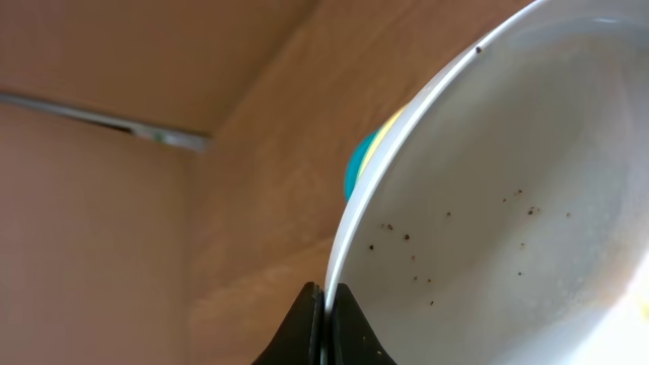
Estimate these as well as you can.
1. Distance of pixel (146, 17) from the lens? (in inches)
20.2in
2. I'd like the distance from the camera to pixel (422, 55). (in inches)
13.4in
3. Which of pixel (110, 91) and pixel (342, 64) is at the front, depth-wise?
pixel (342, 64)
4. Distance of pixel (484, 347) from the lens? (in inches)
5.1in
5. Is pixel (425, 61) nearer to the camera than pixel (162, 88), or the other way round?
pixel (425, 61)
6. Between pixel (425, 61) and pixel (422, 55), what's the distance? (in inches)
0.4in
